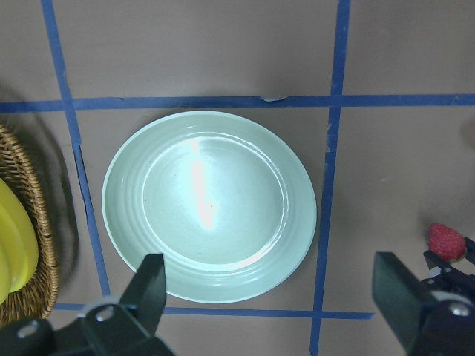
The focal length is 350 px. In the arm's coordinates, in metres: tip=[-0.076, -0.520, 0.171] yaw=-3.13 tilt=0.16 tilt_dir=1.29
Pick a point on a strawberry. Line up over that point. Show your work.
Strawberry: pixel (446, 241)
Spot straight below the gripper: (268, 157)
Error right in the image: about 0.156 m
Error up in the image: about -0.070 m
Image right, in the arm's axes = (cos(yaw), sin(yaw)) = (cos(-3.13), sin(-3.13)) = (-1.000, -0.012)
Image up, in the arm's axes = (-sin(yaw), cos(yaw)) = (0.012, -1.000)
Move = error right * image right + error up * image up = 0.156 * (-1.000, -0.012) + (-0.070) * (0.012, -1.000) = (-0.157, 0.068) m
Target = tip + move = (-0.076, -0.520) + (-0.157, 0.068) = (-0.233, -0.452) m
Length of the move = sqrt((-0.157)^2 + 0.068^2) = 0.171 m
Lined up before the move (within 0.02 m)? 0.171 >= 0.02, so no
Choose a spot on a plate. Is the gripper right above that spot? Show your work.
Plate: pixel (205, 189)
Spot straight below the gripper: (268, 157)
Error right in the image: about -0.059 m
Error up in the image: about -0.034 m
Image right, in the arm's axes = (cos(yaw), sin(yaw)) = (cos(-3.13), sin(-3.13)) = (-1.000, -0.012)
Image up, in the arm's axes = (-sin(yaw), cos(yaw)) = (0.012, -1.000)
Move = error right * image right + error up * image up = -0.059 * (-1.000, -0.012) + (-0.034) * (0.012, -1.000) = (0.059, 0.035) m
Target = tip + move = (-0.076, -0.520) + (0.059, 0.035) = (-0.017, -0.485) m
Length of the move = sqrt(0.059^2 + 0.035^2) = 0.069 m
Lined up (within 0.02 m)? 0.069 >= 0.02, so no
